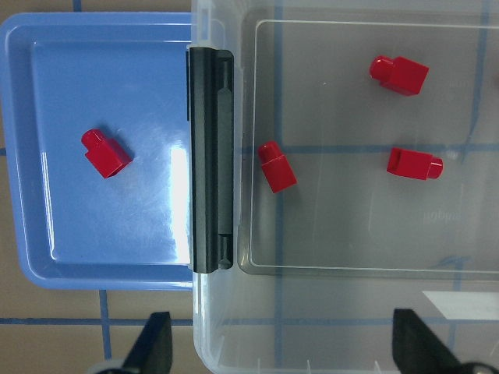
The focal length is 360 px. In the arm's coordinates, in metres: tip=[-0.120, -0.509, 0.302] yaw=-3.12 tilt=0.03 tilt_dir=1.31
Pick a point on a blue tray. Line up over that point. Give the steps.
Blue tray: pixel (82, 72)
Going straight down, the gripper lands at: (265, 199)
Offset right in the picture ≈ -0.220 m
Offset up in the picture ≈ 0.162 m
Picture right, in the arm's axes = (cos(yaw), sin(yaw)) = (cos(-3.12), sin(-3.12)) = (-1.000, -0.022)
Picture up, in the arm's axes = (-sin(yaw), cos(yaw)) = (0.022, -1.000)
Move = offset right × picture right + offset up × picture up = -0.220 × (-1.000, -0.022) + 0.162 × (0.022, -1.000) = (0.224, -0.157) m
Goal = tip + move = (-0.120, -0.509) + (0.224, -0.157) = (0.104, -0.666) m
Length of the move = √(0.224² + (-0.157)²) = 0.274 m
Lined up before moving (within 0.02 m)? 0.274 ≥ 0.02, so no
